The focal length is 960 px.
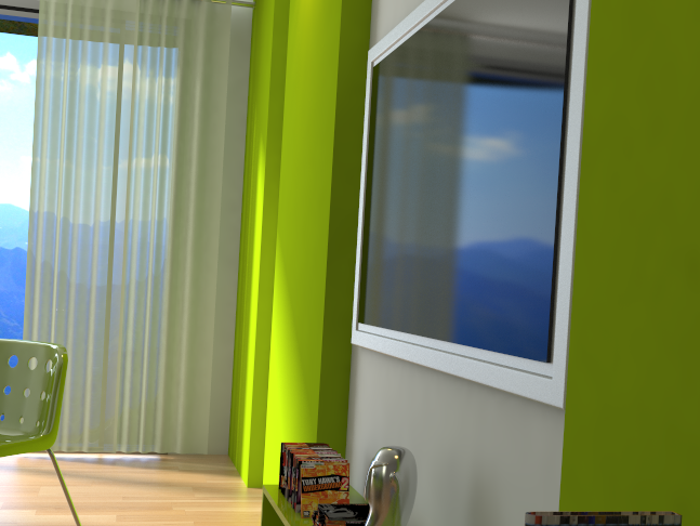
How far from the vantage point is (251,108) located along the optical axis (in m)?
5.42

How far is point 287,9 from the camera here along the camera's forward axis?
477 centimetres

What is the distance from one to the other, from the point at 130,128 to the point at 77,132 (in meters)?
0.28

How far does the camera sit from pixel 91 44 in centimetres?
529

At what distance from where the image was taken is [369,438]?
9.50 ft

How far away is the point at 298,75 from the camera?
3.95 meters

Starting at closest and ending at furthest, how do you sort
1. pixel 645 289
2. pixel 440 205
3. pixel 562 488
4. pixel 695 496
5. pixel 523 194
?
pixel 695 496 < pixel 645 289 < pixel 562 488 < pixel 523 194 < pixel 440 205

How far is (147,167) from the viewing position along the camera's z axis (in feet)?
17.6

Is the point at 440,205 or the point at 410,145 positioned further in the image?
the point at 410,145

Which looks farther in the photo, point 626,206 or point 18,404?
point 18,404

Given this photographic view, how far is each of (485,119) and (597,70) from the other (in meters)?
0.64

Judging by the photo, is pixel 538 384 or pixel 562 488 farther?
pixel 538 384

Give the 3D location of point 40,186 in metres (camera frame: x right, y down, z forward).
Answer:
(-1.67, -0.41, 5.26)

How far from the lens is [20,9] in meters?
5.37

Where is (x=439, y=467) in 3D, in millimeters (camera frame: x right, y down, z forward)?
(213, 484, 2253)

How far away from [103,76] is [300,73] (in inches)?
72.6

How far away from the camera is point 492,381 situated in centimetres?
188

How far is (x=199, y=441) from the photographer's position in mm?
5404

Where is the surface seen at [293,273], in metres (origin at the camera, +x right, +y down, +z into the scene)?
(-0.22, 0.04, 3.77)

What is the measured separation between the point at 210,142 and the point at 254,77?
17.4 inches

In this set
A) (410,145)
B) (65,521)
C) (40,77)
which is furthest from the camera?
(40,77)

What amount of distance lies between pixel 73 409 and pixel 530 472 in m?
3.97

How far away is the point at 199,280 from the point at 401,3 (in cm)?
289
